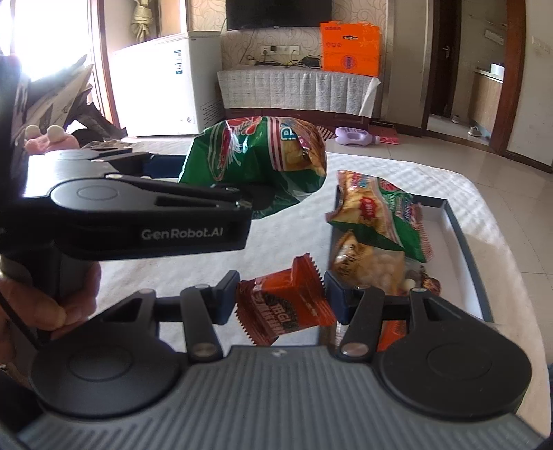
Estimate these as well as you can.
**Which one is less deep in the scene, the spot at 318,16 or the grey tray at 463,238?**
the grey tray at 463,238

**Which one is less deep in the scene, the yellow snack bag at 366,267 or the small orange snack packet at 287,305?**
the small orange snack packet

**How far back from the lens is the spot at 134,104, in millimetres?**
1947 mm

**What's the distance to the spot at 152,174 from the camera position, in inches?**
7.6 in

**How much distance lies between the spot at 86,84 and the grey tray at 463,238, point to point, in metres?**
1.605 m

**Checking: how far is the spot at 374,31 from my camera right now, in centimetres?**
132.0 cm

